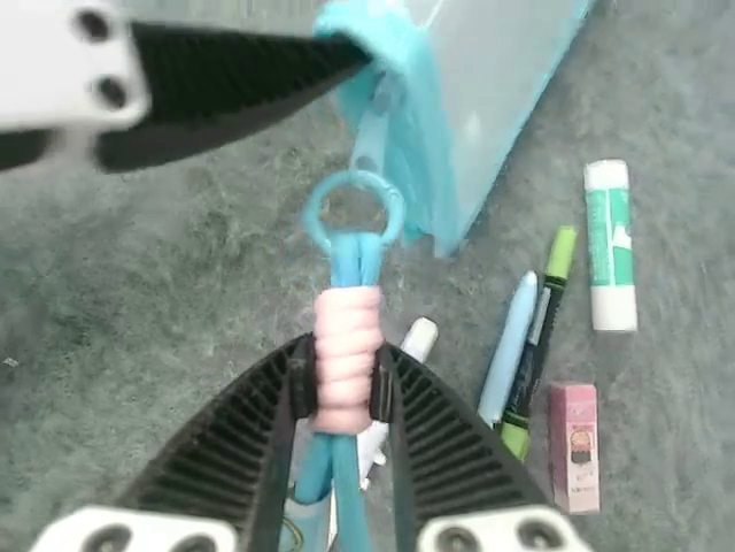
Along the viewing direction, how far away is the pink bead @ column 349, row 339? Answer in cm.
13.0 cm.
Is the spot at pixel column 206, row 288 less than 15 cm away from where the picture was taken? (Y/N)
N.
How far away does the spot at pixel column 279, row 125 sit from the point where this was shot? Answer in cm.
24.2 cm.
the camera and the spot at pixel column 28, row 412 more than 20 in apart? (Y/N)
N.
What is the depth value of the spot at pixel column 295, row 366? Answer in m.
0.120 m.
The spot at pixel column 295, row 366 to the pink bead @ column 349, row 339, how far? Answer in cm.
1.6 cm.
